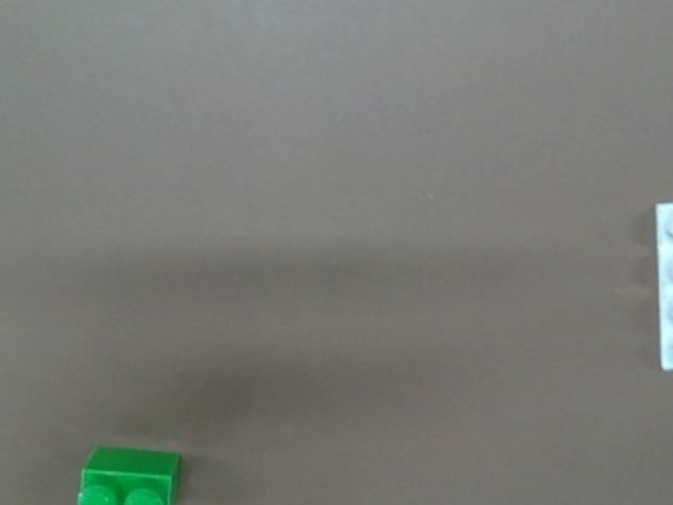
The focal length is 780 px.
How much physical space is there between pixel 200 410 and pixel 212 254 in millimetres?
118

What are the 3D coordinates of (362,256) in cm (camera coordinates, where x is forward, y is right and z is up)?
(55.6, 1.9, -0.3)

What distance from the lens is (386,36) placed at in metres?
0.526

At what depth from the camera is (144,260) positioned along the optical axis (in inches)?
21.49

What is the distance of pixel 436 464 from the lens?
592mm

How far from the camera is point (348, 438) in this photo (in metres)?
0.583

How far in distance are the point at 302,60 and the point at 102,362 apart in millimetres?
257

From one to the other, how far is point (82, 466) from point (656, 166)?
1.557 feet

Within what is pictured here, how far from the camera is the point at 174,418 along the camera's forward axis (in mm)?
572

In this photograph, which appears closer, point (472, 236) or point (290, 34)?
point (290, 34)

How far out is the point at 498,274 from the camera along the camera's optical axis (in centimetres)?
56.6

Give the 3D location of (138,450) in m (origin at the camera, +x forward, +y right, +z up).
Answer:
(0.575, -0.147, -0.147)

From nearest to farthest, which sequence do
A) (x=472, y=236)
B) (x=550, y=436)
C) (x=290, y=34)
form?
(x=290, y=34), (x=472, y=236), (x=550, y=436)

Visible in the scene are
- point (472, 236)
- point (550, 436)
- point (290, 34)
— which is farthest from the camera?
point (550, 436)

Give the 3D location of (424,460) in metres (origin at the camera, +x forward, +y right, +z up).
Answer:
(0.591, 0.067, -0.158)

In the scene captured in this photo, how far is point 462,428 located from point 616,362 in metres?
0.127

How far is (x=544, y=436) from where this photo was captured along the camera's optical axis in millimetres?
594

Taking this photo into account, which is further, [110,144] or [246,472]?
[246,472]

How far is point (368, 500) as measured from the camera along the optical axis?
0.595 meters

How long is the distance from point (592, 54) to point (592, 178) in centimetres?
8.7

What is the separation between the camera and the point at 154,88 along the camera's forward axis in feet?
1.715

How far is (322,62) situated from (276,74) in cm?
3.2
